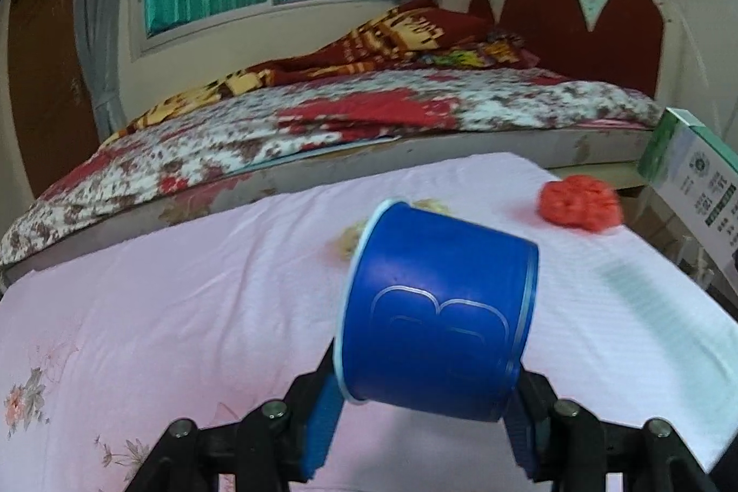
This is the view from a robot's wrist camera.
Making a two-panel strip of the red wad and the blue paper cup arranged as they are in the photo, which panel goes on the right, the blue paper cup or the red wad?
the red wad
If the camera photo were rotated 180 degrees, which side of the red wad would the blue paper cup appear on: left or right?
right
In pixel coordinates with the origin at the top-left and y increasing downward, which has the larger y value: the blue paper cup or the red wad?
the blue paper cup
